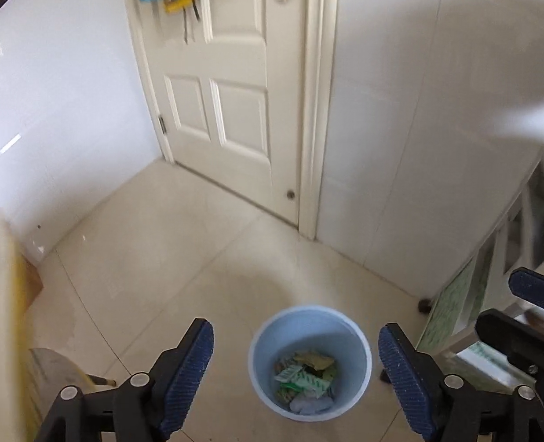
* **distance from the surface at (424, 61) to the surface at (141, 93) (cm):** 128.5
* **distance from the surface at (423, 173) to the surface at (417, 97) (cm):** 18.7
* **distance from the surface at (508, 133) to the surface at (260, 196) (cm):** 90.6
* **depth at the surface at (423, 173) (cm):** 59.0
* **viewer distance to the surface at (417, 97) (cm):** 48.8
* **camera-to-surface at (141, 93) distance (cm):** 123.2
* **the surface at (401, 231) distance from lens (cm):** 75.0
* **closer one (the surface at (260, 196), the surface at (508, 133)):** surface at (508, 133)
